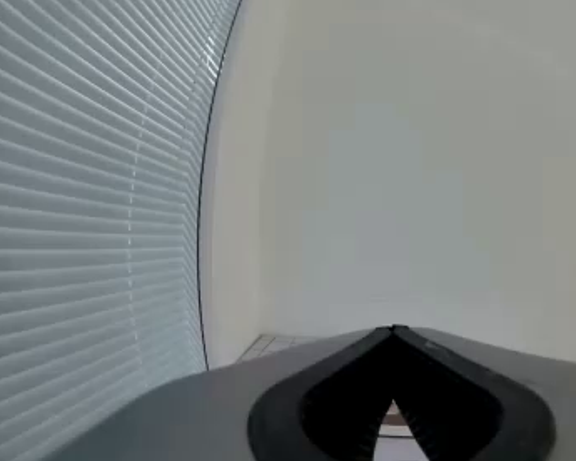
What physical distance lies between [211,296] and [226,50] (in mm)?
589

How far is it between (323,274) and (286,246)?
14.5cm

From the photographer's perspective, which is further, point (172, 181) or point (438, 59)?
point (438, 59)

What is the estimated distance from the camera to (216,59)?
57.3cm

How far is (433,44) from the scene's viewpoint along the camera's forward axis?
664mm

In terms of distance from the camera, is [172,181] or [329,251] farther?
[329,251]

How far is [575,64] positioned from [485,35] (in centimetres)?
47.2

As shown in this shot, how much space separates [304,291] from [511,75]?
108.7 cm

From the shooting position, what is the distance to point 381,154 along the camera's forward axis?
0.728m

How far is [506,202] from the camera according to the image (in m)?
0.599

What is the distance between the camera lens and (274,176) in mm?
832

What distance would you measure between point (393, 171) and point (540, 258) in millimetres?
604

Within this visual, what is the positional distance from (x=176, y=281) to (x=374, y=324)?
560 mm

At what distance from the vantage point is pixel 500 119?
597 millimetres

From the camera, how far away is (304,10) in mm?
814

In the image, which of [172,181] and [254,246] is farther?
[254,246]

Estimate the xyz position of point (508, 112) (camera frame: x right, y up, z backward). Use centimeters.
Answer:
(73.2, 41.8, -58.5)

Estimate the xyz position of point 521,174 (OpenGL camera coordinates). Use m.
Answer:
(0.756, 0.182, -0.577)

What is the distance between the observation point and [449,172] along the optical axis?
66.1cm

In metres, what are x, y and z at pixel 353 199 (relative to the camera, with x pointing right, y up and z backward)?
(0.196, 0.095, -0.756)

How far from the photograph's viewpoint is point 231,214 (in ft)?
2.248
